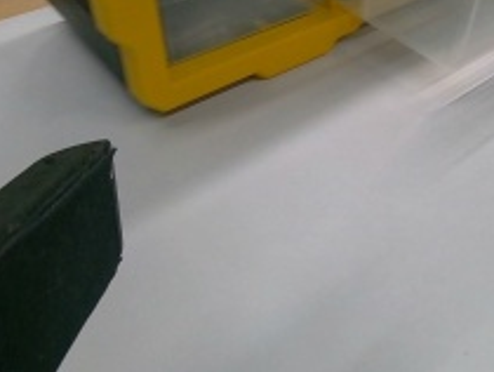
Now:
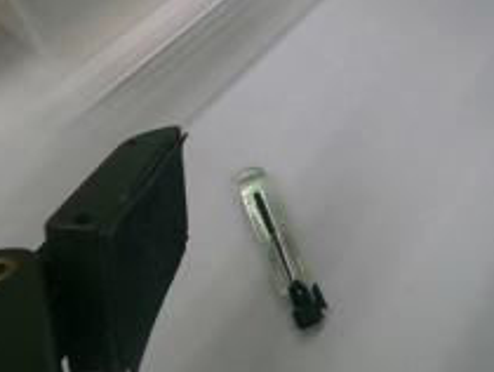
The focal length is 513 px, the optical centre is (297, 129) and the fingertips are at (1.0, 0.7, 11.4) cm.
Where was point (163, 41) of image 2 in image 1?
[481, 78]
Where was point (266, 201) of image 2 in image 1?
out of view
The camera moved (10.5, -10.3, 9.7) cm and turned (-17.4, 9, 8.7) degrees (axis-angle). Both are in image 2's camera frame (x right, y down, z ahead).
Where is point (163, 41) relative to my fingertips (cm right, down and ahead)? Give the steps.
In image 1: (481, 78)
Lens distortion: small
Corrected for the turn = (481, 78) rotated by (17.4, -9, -8.7) degrees = (383, -107)
Disparity in x = 383 - 163 = 220 px
Pixels from centre = 383 - 297 = 86 px
Depth = (focal length × move right - pixels from centre × move ahead) / disparity = (513 × 10.5 - 86 × 9.7) / 220 = (5386.5 - 834.2) / 220 = 4552.3 / 220 = 20.7 cm
Right of the camera = (x - centre x) × depth / focal length = (163 - 297) × 20.7 / 513 = -5.4 cm
Down from the camera = (y - centre y) × depth / focal length = (41 - 129) × 20.7 / 513 = -3.6 cm
Offset = (right, down, depth) - fingertips = (-5.4, -3.6, 20.7) - (1.0, 0.7, 11.4) = (-6.4, -4.3, 9.3) cm
Is that point where the fingertips would close? no
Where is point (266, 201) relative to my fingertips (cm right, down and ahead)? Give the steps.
In image 1: out of view, so can't triangulate
Depth ≈ 16.8 cm
Right of the camera = (x - centre x) × depth / focal length = (266 - 297) × 16.8 / 513 = -1.0 cm
Down from the camera = (y - centre y) × depth / focal length = (201 - 129) × 16.8 / 513 = 2.4 cm
Offset = (right, down, depth) - fingertips = (-1.0, 2.4, 16.8) - (1.0, 0.7, 11.4) = (-2.0, 1.7, 5.4) cm
Is that point where the fingertips would close? no
